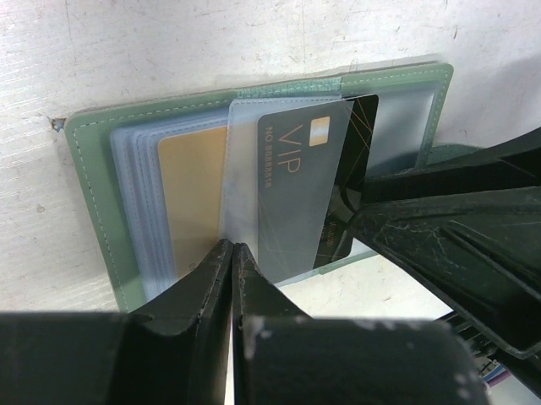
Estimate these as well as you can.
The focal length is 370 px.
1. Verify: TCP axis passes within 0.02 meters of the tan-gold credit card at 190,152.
No
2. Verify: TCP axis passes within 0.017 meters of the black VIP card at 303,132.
No
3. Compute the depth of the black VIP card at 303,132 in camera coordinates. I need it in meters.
0.146 meters
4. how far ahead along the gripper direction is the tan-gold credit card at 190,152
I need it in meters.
0.018 meters
